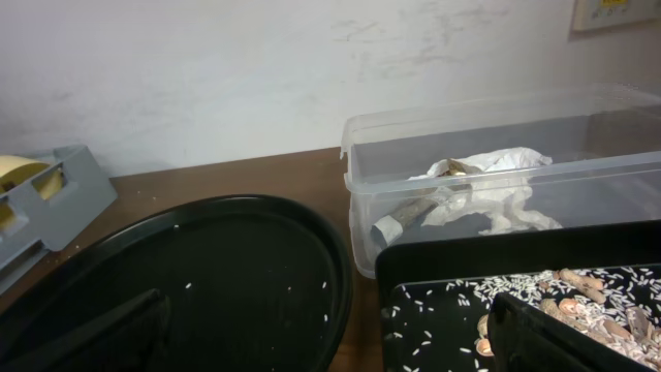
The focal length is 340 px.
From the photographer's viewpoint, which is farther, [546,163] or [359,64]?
[359,64]

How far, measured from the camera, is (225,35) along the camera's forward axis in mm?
544

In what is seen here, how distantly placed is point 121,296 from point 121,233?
115 mm

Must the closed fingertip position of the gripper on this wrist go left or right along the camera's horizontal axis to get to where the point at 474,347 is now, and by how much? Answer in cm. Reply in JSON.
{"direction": "right", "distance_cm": 11.0}

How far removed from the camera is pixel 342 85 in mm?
573

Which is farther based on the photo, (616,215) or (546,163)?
(546,163)

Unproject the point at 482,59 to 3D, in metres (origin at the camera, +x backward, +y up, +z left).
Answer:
(-0.539, 0.204, -0.251)

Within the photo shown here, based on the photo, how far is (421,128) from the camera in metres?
0.43

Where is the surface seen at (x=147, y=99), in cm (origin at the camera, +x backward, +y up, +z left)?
(-60.6, 15.6, 32.8)

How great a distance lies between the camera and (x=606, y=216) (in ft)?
0.95

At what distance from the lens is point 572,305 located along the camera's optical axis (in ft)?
0.86

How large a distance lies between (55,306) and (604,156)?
666 millimetres

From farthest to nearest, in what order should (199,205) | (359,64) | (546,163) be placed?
(359,64) → (199,205) → (546,163)

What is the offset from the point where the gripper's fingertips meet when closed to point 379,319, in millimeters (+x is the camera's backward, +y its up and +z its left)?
(-173, -73, -42)

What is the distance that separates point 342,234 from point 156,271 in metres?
0.22

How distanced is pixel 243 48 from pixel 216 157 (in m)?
0.22

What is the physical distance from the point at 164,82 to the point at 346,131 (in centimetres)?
38.3

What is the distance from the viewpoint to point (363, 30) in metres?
0.53

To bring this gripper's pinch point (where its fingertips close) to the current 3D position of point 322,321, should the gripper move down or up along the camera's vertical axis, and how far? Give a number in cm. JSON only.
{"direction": "down", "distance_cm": 8.4}

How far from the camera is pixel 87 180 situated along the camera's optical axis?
21.15 inches

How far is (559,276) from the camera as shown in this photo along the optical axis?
290 mm

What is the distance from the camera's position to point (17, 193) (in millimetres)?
427

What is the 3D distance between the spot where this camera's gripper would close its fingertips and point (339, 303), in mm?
212

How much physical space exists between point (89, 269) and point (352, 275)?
339 millimetres

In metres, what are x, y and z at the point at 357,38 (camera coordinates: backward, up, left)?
(-0.535, 0.235, -0.048)

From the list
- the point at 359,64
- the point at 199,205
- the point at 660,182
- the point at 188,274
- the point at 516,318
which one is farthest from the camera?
the point at 359,64

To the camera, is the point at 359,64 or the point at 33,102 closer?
the point at 359,64
